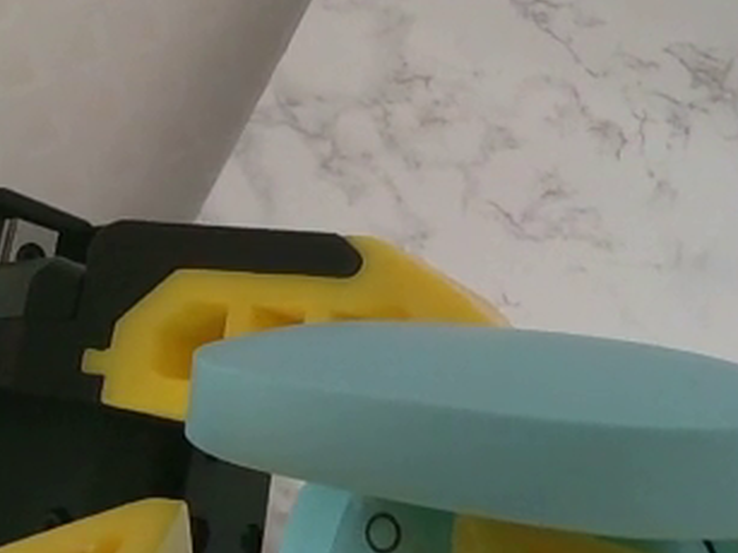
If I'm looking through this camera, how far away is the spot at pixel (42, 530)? Around 6 in
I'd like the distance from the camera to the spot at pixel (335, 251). Around 5 in
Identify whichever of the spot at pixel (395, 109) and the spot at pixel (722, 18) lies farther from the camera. The spot at pixel (395, 109)
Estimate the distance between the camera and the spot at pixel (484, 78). Around 22 in
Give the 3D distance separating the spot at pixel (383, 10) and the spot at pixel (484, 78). Around 4 in
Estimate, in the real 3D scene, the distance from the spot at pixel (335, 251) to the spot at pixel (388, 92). Around 19 in
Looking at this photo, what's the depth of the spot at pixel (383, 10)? Around 24 in
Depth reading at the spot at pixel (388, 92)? Around 24 in
